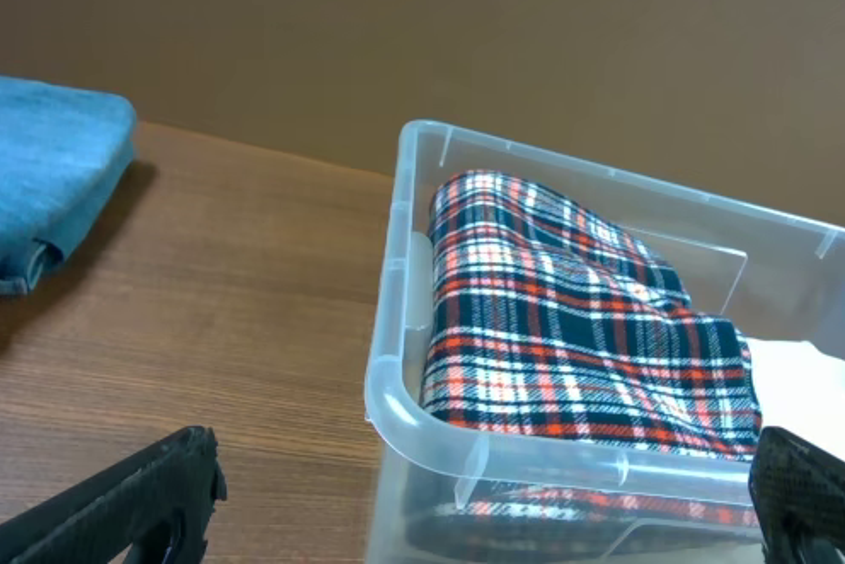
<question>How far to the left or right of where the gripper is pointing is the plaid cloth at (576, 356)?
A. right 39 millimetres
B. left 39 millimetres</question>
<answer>A</answer>
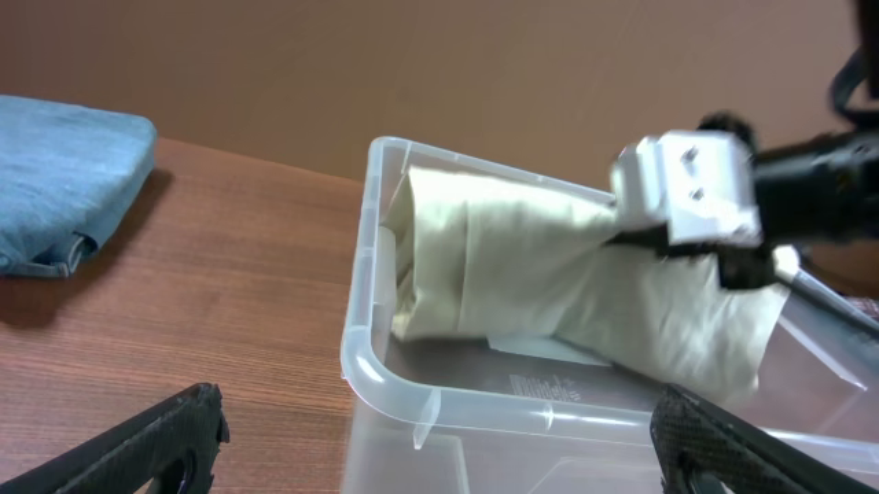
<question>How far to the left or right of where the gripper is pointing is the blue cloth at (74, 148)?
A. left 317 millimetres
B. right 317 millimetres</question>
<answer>A</answer>
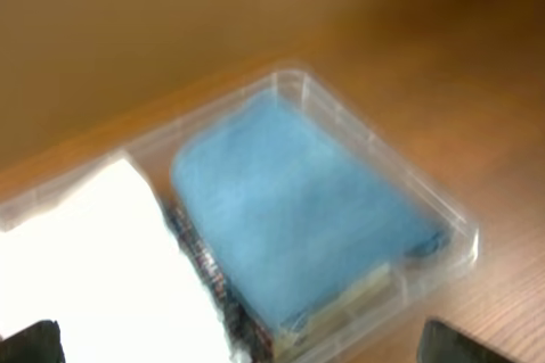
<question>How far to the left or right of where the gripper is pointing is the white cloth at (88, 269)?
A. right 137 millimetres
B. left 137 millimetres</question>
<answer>B</answer>
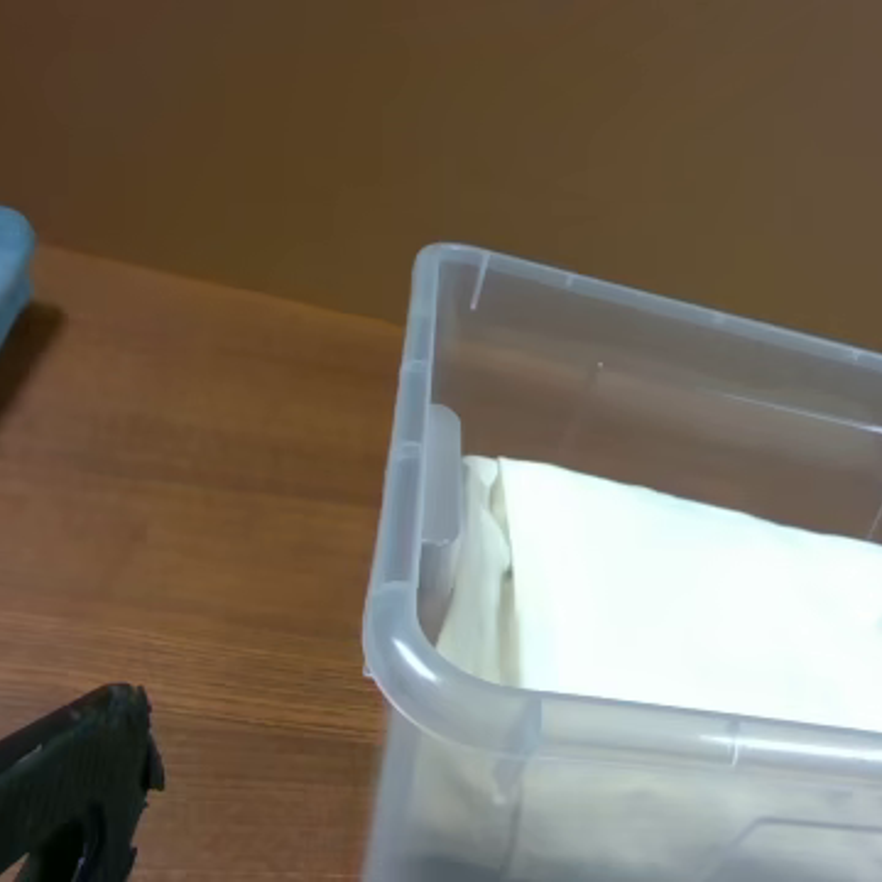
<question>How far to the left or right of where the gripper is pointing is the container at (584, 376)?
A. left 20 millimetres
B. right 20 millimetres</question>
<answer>B</answer>
